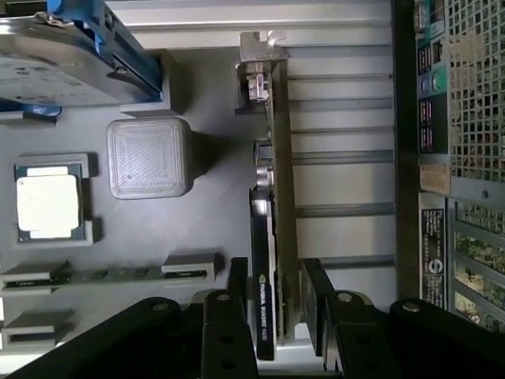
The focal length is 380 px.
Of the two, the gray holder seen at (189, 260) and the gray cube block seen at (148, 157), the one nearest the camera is the gray cube block.
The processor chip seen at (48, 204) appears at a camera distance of 26 centimeters.
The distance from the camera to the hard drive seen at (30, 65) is 16 centimeters.
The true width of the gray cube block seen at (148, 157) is 3 centimeters.
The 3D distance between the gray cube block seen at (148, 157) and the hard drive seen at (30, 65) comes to 8 centimeters.
